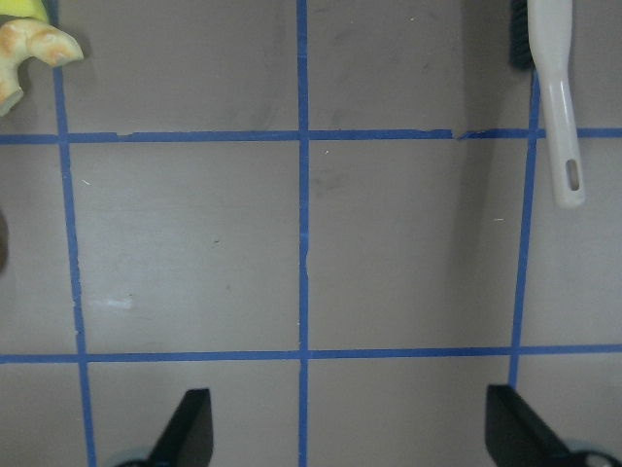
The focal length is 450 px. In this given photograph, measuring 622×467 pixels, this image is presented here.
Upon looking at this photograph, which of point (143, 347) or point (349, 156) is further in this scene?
point (143, 347)

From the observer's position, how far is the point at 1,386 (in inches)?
19.68

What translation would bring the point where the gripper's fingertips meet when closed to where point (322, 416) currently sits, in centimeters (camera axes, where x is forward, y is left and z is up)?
(35.6, 0.5, -15.4)

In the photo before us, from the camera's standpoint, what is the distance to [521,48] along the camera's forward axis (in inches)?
17.78

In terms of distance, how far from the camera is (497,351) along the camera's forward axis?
507 millimetres

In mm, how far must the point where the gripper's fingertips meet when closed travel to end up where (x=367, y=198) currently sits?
330

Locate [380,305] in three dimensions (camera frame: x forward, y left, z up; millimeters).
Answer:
(494, -70, -83)

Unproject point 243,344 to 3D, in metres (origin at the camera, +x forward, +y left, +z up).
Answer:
(0.498, 0.081, -0.127)

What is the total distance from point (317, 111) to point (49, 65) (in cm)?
27.0

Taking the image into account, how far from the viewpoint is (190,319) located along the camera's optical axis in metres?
0.491

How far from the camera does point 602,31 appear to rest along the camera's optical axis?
45.2cm

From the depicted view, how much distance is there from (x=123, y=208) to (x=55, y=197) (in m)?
0.070

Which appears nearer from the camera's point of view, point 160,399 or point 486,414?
point 486,414

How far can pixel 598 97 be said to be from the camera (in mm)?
462

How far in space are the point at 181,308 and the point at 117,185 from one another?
0.147 meters

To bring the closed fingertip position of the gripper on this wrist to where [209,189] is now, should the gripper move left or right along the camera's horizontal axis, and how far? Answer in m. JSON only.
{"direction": "left", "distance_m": 0.123}

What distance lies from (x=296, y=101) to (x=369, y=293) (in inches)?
8.54

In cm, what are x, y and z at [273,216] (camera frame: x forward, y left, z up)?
(47.4, 4.6, 1.5)

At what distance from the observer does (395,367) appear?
19.96 inches

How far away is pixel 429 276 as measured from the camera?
1.606 ft

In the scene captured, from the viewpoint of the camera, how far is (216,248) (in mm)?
478

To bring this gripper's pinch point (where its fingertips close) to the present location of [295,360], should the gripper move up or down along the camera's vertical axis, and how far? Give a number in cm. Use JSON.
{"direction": "down", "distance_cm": 8.5}

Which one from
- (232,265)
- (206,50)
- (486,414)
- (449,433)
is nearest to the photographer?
(486,414)

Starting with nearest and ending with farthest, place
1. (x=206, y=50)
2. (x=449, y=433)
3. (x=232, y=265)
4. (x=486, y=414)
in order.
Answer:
(x=486, y=414), (x=206, y=50), (x=232, y=265), (x=449, y=433)

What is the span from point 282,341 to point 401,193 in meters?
0.208

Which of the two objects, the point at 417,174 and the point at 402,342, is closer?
the point at 417,174

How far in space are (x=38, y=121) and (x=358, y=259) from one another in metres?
0.356
